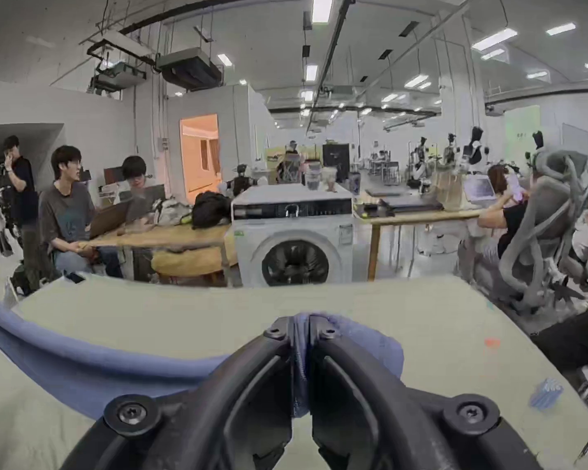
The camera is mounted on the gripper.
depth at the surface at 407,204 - 1.1 m.
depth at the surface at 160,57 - 3.5 m.
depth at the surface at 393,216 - 1.1 m.
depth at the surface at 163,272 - 1.3 m.
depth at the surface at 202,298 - 0.8 m.
